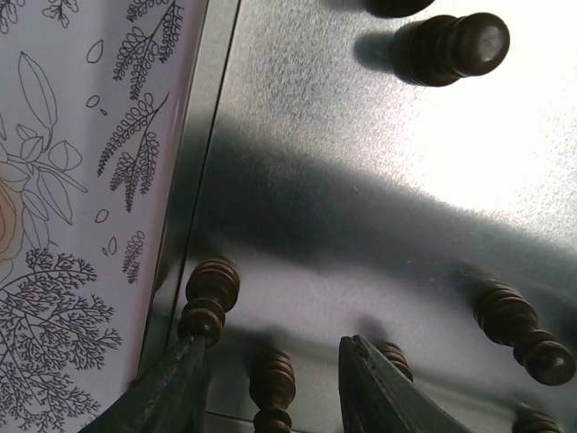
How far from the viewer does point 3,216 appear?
0.382 ft

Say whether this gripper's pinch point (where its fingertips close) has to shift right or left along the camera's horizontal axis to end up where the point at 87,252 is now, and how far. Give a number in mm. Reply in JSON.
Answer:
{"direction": "left", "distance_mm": 61}

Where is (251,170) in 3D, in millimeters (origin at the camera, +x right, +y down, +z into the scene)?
(-11, -13, 110)

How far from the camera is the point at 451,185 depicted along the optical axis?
4.49 inches

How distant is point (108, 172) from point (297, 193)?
0.06m

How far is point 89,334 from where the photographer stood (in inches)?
5.19

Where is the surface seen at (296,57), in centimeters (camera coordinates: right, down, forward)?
(0.2, -4.1, 10.1)

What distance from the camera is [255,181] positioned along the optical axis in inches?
4.39

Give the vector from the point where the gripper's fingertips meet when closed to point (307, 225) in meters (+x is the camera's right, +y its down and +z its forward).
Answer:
(0.010, -0.031, 0.021)

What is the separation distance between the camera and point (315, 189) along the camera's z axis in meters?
0.11

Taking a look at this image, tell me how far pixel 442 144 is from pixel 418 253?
0.108 ft

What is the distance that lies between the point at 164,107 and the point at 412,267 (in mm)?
87

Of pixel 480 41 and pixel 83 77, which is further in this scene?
pixel 83 77

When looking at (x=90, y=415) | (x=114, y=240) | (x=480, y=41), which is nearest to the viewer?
(x=480, y=41)

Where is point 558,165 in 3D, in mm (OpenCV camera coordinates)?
(76, -14, 114)

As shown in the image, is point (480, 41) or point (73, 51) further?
point (73, 51)

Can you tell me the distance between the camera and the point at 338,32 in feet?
0.33

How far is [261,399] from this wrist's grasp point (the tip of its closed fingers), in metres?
0.04

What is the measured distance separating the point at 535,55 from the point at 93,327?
15.6 cm

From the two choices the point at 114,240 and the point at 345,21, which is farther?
the point at 114,240

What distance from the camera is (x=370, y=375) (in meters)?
0.07

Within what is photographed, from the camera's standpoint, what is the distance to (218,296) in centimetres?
11.3

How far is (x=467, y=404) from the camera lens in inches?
5.56

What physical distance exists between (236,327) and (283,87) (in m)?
0.08

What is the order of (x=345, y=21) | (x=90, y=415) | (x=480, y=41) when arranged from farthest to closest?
1. (x=90, y=415)
2. (x=345, y=21)
3. (x=480, y=41)

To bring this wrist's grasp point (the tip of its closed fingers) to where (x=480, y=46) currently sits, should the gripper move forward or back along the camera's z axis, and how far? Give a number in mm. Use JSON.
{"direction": "back", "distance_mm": 19}

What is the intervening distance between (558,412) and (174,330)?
13.9 cm
